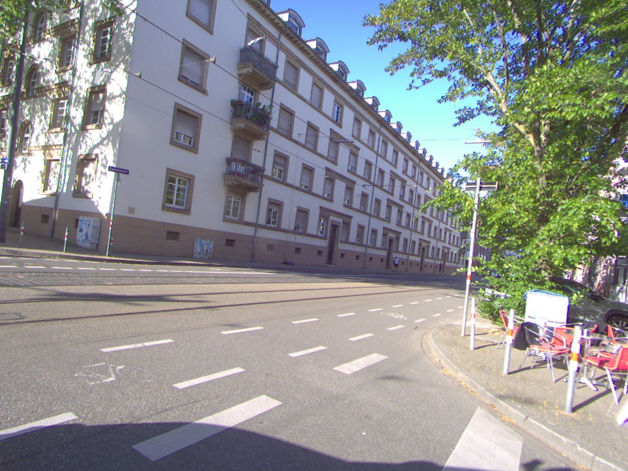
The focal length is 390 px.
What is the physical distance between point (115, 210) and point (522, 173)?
15.9 metres

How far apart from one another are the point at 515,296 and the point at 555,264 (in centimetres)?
113

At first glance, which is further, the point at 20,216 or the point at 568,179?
the point at 20,216

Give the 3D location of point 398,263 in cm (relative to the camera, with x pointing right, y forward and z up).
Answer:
(999, 4581, -326)

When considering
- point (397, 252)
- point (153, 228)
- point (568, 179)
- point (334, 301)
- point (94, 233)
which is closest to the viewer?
point (568, 179)

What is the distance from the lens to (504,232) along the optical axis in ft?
30.6

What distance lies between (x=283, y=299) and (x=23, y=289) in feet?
19.7

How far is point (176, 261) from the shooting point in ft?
61.2

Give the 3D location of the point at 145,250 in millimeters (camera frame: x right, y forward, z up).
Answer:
(-8139, 18631, -682)

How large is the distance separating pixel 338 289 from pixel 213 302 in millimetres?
8011

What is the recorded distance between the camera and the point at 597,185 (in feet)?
24.5

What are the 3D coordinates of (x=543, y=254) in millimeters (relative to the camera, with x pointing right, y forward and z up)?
(4693, 7944, -369)

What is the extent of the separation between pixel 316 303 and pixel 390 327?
2.47 metres

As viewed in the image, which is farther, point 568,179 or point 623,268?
point 623,268

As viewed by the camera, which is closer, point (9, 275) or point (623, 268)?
point (9, 275)

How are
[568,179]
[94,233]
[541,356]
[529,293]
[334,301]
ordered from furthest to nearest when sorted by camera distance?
[94,233]
[334,301]
[568,179]
[529,293]
[541,356]

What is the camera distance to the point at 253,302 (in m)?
9.78

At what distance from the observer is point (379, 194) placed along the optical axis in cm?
4257

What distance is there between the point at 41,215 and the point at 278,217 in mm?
13984

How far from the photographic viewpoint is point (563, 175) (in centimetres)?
934

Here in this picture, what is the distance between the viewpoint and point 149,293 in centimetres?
902

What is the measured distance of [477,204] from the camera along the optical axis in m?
8.73

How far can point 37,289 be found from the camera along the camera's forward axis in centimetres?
773
